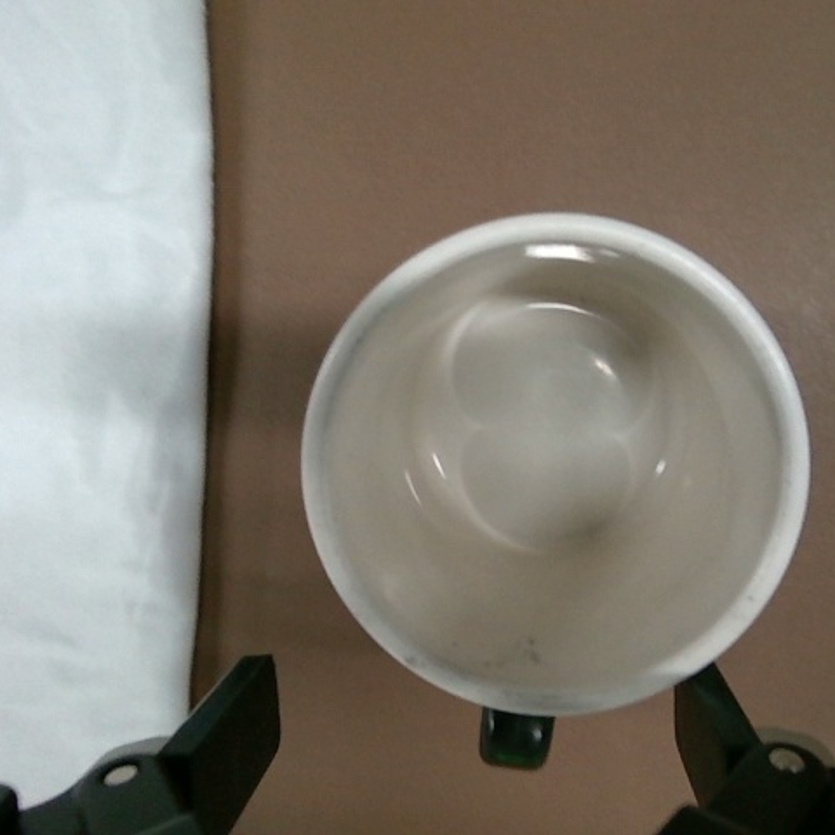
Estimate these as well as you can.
Q1. Estimate the vertical offset, in the gripper's own frame, from the end-effector axis to the mug at <557, 451>. Use mm. Leave out the unit. Use signs: + is up.
A1. 46

Q2. What is the depth gap between the gripper fingertips and the mug at <557, 451>, along the approach direction only in mm? Leave out the unit.
A2. 40

Q3. Which direction and how far sideways to align the fingertips with the mug at <557, 451> in mm? Leave out the unit. Positive means right.
A3. 22

